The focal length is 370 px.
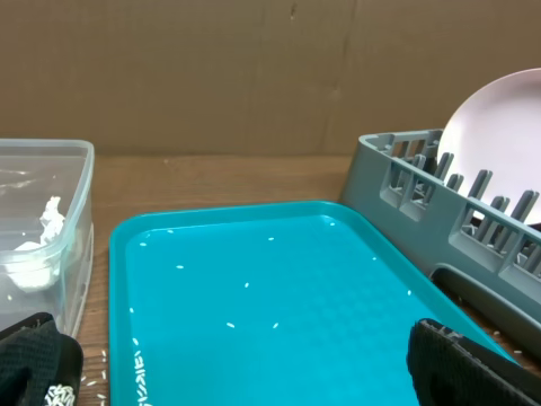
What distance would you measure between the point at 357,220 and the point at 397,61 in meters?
0.324

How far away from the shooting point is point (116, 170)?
0.525 meters

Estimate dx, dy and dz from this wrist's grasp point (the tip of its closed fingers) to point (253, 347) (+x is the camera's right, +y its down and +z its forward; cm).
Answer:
(-0.4, 8.2, 19.6)

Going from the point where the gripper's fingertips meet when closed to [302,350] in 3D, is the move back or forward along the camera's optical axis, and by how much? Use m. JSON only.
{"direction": "forward", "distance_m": 0.202}

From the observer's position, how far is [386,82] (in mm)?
645

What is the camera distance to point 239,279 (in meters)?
0.358

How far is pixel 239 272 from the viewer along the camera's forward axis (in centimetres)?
36.6

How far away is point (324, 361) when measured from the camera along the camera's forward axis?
292mm

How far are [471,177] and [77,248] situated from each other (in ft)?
1.517

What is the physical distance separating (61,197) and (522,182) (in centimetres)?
51.6

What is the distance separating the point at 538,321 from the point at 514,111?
268 millimetres

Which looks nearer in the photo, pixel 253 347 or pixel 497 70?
pixel 253 347

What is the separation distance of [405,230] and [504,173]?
15.6 cm

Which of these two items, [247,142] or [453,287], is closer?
[453,287]

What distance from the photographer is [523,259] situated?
0.334m

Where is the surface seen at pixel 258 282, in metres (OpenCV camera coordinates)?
(-0.012, 0.078, 0.359)

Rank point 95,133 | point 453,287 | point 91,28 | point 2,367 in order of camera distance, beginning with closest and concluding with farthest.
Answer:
point 2,367
point 453,287
point 91,28
point 95,133

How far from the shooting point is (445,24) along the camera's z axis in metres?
0.623

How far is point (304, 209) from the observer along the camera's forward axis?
18.73 inches

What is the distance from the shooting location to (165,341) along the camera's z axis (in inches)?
11.11

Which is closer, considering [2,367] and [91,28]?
[2,367]

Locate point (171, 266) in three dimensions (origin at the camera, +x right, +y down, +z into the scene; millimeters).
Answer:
(-99, 64, 359)

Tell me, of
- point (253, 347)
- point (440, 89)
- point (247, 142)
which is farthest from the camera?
point (440, 89)

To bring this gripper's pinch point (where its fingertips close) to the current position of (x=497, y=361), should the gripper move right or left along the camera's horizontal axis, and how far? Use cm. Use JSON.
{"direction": "right", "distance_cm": 5.3}

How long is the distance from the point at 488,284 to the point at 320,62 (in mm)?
403

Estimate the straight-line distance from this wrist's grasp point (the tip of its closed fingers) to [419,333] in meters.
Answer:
0.047

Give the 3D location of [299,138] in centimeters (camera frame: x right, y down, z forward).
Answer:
(4.9, -11.3, 65.1)
